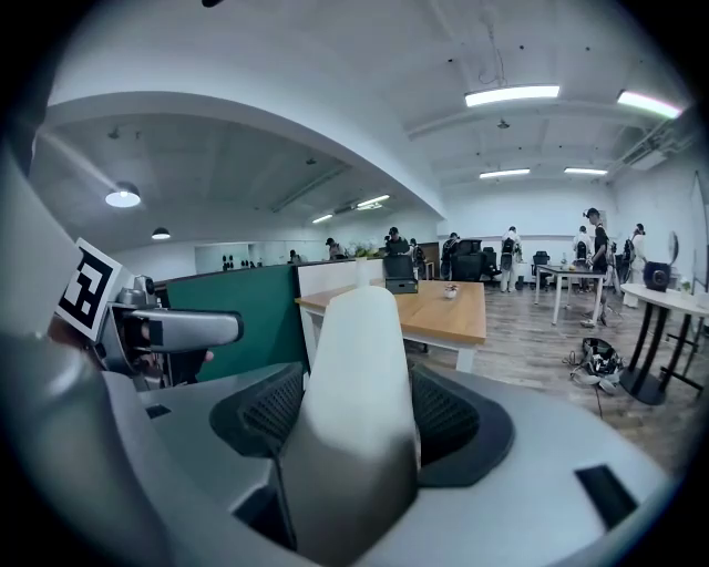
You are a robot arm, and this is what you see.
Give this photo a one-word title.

Workspace

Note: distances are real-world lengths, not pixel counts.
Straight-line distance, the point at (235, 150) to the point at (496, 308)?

~573.5 centimetres.

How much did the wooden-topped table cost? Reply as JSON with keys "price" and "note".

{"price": null, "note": "can't tell the price from a photo"}

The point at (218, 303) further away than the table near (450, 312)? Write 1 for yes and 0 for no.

1

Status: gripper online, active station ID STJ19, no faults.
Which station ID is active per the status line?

Station STJ19

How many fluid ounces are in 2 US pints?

There are 32 US fluid ounces in 2 US pints.

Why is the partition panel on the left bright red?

It isn't red, the partition panel on the left is dark green.

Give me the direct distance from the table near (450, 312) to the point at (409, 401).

~64.4 centimetres.

